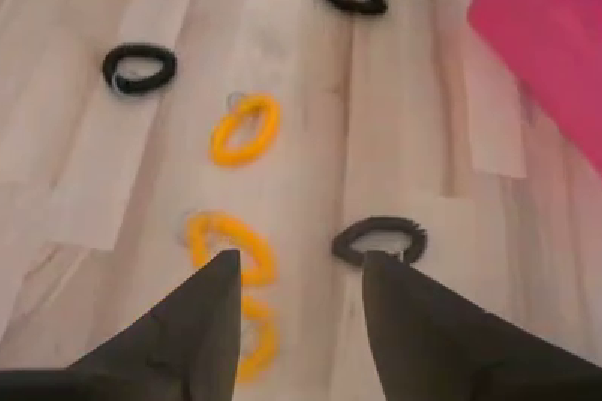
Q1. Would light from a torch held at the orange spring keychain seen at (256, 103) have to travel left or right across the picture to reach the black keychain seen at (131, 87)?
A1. left

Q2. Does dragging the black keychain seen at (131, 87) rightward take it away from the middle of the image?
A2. no

